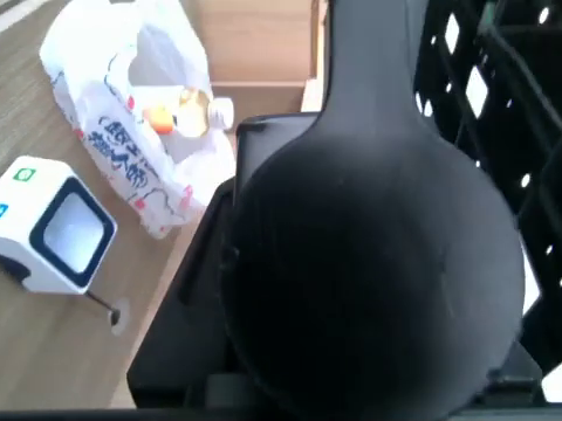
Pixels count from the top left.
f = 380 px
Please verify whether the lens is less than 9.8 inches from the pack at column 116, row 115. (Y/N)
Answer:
N
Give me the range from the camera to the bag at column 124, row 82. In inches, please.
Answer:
Around 14.8 inches.
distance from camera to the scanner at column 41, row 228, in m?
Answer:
About 0.331 meters.
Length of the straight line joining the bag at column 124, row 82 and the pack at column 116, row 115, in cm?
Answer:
~3.4 centimeters
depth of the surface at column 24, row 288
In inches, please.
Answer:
Roughly 15.6 inches.
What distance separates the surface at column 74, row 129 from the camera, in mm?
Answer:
That's 433 millimeters.
